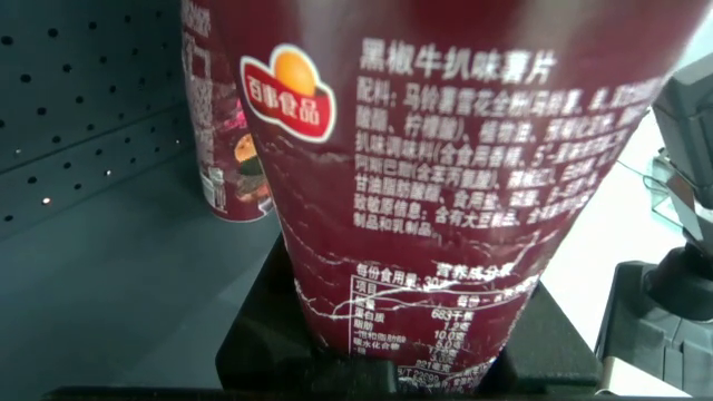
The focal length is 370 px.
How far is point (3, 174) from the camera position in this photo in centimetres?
25.3

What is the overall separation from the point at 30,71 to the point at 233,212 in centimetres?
16.9

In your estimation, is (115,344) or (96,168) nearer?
(115,344)

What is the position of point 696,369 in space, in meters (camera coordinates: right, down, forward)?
(0.396, 0.195, 0.432)

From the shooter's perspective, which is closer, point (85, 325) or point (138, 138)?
point (85, 325)

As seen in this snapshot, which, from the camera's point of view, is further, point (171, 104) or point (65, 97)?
point (171, 104)

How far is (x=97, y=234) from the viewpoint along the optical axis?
0.298 metres

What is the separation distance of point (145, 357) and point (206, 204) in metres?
0.145

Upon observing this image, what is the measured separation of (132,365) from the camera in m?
0.239

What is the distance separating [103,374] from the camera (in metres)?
0.232

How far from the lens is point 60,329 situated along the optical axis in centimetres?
24.4

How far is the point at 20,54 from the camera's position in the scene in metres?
0.227

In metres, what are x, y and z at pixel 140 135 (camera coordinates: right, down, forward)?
(-0.198, -0.062, 0.329)

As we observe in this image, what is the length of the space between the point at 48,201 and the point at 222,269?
0.147 m

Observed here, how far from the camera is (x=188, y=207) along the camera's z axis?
339 mm

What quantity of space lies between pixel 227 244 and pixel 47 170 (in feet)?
0.476

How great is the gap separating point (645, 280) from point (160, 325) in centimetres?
59.6

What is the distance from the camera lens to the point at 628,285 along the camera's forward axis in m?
0.518

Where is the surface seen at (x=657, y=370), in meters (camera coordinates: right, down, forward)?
(0.347, 0.195, 0.427)

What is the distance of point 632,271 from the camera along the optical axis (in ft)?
1.762

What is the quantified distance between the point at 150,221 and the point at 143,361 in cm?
12.5
